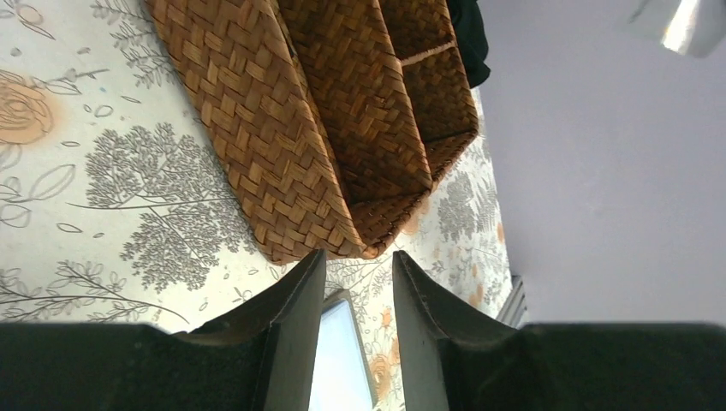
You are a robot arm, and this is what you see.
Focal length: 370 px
What's the distance from my viewpoint to the surface at (429, 80), in metres? Roughly is fine.
0.40

Find the distance between the surface at (703, 301) and the camera. (Unit: metres) Roughly is fine.
0.62

Compute the depth of the surface at (258, 98) in camera coordinates. (Unit: metres) Roughly is fine.
0.18

Report the depth value at the surface at (557, 276). (Unit: metres) Roughly is fine.
0.75

What's the camera's distance to the surface at (499, 80), in metres? Roughly is fine.
0.71

The surface at (358, 98) is how far from the camera, in metres? Roughly is fine.
0.27

